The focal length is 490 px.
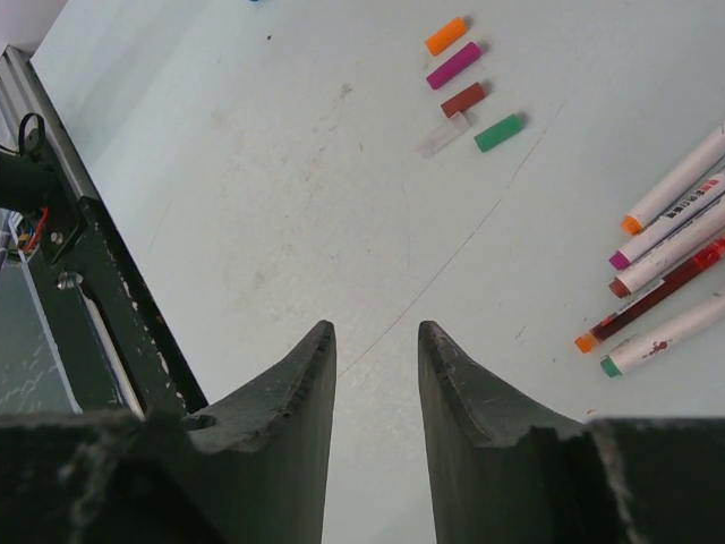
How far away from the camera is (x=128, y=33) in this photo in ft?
1.93

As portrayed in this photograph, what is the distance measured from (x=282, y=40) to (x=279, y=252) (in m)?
0.20

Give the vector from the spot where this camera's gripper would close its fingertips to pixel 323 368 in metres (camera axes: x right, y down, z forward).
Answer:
(-0.014, 0.007, -0.023)

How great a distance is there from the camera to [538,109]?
317 millimetres

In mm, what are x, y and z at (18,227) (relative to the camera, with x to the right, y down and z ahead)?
(-438, -57, 630)

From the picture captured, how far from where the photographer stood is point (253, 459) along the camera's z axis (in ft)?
0.20

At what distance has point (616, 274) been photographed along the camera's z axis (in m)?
0.28

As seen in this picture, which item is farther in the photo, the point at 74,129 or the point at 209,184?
the point at 74,129

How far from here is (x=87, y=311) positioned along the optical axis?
1.714ft

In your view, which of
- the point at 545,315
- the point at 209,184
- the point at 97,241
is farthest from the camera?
the point at 97,241

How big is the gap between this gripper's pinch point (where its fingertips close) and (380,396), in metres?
0.20

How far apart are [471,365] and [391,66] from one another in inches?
13.11

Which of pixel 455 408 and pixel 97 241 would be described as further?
pixel 97 241

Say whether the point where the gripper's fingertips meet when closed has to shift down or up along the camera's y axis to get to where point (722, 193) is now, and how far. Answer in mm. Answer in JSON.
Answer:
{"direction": "up", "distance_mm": 60}

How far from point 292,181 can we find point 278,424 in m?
0.35

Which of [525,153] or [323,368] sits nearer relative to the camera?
[323,368]

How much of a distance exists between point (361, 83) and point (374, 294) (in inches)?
6.84

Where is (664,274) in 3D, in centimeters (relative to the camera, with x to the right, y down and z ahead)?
(16.6, 0.2, 26.2)

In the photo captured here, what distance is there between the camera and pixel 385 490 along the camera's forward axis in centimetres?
32.5

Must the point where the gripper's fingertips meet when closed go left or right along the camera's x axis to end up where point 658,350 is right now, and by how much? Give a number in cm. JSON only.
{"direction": "right", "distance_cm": 15.4}

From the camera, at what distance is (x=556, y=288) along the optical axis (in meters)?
0.29

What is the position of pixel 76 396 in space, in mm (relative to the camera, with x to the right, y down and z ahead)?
(-292, 127, 503)

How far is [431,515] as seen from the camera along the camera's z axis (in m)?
0.31

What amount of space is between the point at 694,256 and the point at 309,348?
23.3 centimetres

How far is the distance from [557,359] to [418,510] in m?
0.13

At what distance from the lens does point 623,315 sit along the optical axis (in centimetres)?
26.4

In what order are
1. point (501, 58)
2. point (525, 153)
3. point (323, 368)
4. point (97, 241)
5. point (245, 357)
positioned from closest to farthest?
1. point (323, 368)
2. point (525, 153)
3. point (501, 58)
4. point (245, 357)
5. point (97, 241)
